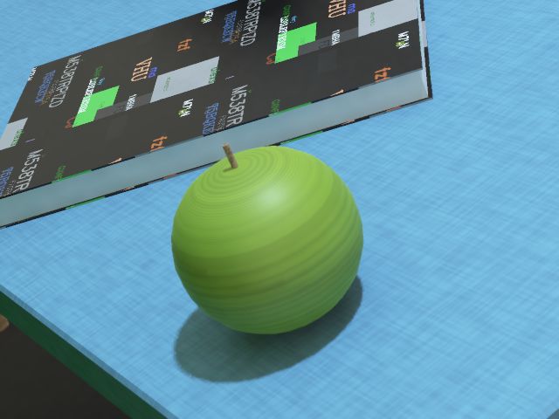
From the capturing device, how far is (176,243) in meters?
0.510

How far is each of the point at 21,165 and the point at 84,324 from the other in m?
0.152

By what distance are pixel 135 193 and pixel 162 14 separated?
234mm

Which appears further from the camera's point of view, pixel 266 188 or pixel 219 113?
pixel 219 113

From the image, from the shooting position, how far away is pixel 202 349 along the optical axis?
0.540 m

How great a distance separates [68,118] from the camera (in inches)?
29.23

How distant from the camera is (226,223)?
49.1 cm

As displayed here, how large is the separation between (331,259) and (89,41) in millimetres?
434

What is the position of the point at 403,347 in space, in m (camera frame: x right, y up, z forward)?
(0.045, -0.050, 0.493)

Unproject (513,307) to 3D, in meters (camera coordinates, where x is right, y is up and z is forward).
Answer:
(0.084, -0.035, 0.490)

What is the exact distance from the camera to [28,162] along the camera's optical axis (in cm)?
71.1

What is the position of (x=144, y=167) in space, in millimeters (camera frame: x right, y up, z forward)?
(-67, 21, 676)

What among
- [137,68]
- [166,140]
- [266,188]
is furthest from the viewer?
[137,68]

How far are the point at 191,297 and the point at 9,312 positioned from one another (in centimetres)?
17.6

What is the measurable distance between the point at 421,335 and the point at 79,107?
1.042 ft

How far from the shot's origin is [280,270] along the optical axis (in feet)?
1.603

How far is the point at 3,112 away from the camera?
2.742ft

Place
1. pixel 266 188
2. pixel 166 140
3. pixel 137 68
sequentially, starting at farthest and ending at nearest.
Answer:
1. pixel 137 68
2. pixel 166 140
3. pixel 266 188

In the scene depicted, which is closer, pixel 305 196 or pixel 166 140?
pixel 305 196

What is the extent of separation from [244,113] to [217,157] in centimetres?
2.5

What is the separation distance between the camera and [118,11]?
0.914 m

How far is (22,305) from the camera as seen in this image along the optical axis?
0.626 metres

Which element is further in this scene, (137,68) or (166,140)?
(137,68)
